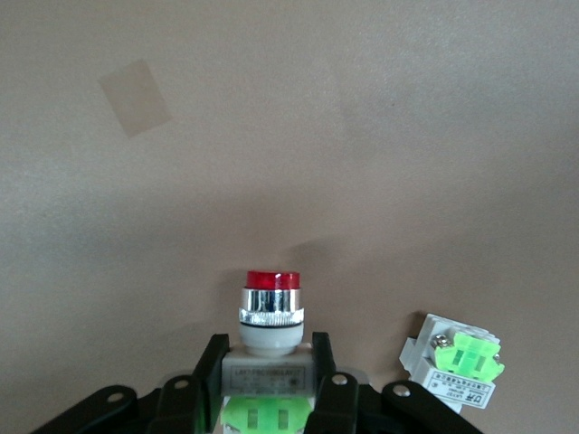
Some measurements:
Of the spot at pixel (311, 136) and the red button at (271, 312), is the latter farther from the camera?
No
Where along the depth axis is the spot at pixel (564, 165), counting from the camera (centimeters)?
18.3 cm
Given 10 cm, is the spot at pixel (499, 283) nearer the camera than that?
No
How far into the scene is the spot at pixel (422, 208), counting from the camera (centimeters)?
18.2 cm
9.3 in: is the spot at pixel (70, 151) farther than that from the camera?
No
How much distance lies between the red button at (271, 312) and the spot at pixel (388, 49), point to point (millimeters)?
134 mm
